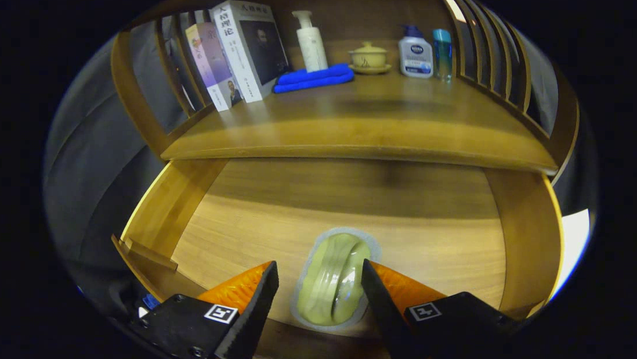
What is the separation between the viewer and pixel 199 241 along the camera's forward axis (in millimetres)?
250

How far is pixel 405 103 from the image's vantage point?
19.0cm

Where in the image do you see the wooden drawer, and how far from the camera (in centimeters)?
(164, 216), 23.9 centimeters

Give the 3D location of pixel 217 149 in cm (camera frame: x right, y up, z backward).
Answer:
(-11.6, 4.1, -19.5)

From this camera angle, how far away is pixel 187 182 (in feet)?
0.930

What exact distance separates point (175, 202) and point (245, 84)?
0.260 meters

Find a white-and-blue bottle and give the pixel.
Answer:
(415, 54)

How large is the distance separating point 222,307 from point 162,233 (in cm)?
27.8

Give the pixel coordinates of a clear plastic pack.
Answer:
(334,280)

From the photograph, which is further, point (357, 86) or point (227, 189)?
point (227, 189)

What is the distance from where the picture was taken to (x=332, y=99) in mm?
230

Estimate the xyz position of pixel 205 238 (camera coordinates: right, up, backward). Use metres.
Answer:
(-0.182, -0.105, -0.253)

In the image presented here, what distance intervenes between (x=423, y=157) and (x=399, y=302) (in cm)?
11.6

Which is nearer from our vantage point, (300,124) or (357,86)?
(300,124)

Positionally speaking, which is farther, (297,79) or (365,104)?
(297,79)

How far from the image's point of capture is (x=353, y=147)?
14.5 cm

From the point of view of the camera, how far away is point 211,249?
0.773ft

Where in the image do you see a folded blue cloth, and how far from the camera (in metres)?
[312, 78], 0.276 metres

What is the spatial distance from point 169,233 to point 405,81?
50.6 centimetres

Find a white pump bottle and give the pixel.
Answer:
[311,42]

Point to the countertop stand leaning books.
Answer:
(236, 54)

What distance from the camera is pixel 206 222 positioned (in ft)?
0.905

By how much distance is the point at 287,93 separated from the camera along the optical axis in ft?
0.952
